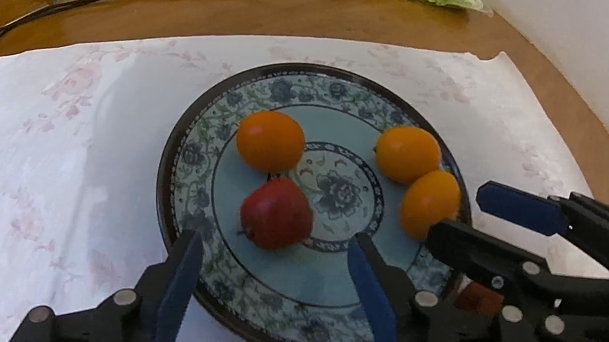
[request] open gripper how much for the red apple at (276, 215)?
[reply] 1.2 inches wide.
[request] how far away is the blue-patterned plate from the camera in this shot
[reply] 5.1 inches.
